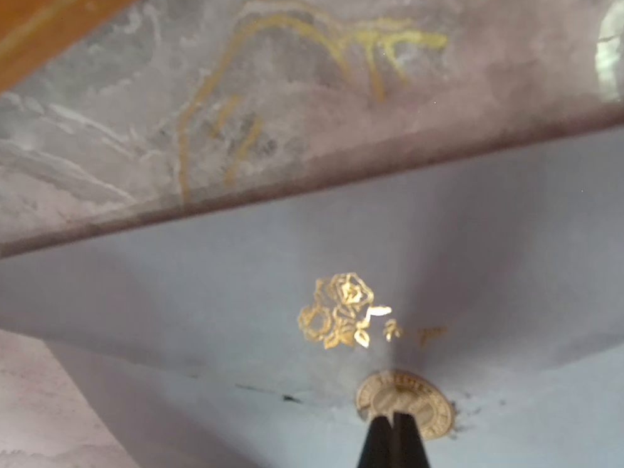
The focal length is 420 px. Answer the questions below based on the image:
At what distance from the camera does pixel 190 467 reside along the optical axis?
0.535ft

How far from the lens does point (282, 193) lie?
0.300ft

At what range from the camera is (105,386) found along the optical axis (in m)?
0.152

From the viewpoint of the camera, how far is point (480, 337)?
8.9cm

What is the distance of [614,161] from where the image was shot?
0.062 meters

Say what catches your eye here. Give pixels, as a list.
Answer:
- round gold seal (403, 404)

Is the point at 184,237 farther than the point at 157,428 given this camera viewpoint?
No

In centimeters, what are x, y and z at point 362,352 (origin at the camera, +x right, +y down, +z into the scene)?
(1.3, 2.7, 10.4)

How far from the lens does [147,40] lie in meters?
0.085

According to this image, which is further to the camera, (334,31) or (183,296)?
(183,296)

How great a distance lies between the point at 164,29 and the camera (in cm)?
8.2

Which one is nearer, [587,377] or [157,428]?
[587,377]

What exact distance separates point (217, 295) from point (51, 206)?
0.151 ft

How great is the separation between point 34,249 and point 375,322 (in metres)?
0.094

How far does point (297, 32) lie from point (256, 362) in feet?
0.263

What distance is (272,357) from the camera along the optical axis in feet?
0.380

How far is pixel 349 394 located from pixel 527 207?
0.068 m

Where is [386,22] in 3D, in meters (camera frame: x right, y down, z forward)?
(0.013, -0.033, 0.067)
